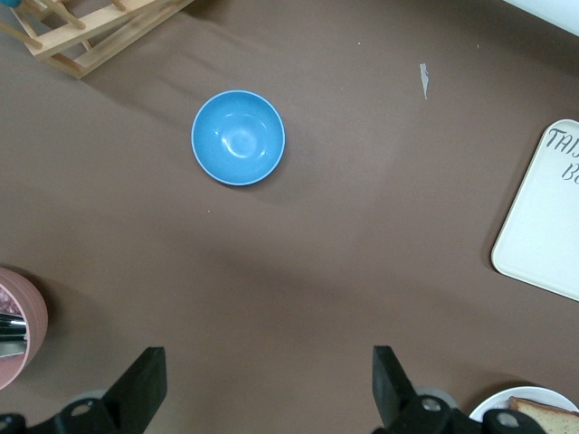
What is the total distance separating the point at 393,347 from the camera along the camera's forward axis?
597 mm

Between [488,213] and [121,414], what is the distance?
23.50 inches

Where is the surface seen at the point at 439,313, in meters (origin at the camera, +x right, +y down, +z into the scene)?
(0.248, 0.156, 0.591)

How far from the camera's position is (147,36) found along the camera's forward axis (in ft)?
1.740

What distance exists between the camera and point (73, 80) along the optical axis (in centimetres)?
53.8

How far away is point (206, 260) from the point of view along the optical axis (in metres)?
0.576

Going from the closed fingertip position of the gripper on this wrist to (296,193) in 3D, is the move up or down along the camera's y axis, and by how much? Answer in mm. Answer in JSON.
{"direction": "up", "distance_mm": 106}

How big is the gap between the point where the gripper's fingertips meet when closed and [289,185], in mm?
415

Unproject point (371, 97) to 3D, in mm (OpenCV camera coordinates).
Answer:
(123, -194, 546)

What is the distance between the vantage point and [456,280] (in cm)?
58.4

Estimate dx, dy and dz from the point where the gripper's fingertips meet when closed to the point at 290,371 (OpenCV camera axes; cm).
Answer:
(0.8, 19.6, 43.7)

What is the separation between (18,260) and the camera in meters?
0.573

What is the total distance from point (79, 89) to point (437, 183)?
58.3 cm

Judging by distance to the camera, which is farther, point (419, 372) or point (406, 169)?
point (419, 372)

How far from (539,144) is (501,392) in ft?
1.365

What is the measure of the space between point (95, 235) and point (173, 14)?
0.368m

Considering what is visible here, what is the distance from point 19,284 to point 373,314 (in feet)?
1.815

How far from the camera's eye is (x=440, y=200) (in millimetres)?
567

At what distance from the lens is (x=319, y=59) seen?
0.538m

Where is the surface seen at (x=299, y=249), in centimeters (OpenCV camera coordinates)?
(1.2, 4.6, 57.5)

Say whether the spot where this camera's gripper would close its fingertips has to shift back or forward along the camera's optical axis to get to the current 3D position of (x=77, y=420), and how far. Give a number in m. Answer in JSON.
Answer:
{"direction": "back", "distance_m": 0.066}

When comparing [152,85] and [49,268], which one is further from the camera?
[49,268]

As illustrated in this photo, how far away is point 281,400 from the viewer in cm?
60.7

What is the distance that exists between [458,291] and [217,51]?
54.8cm
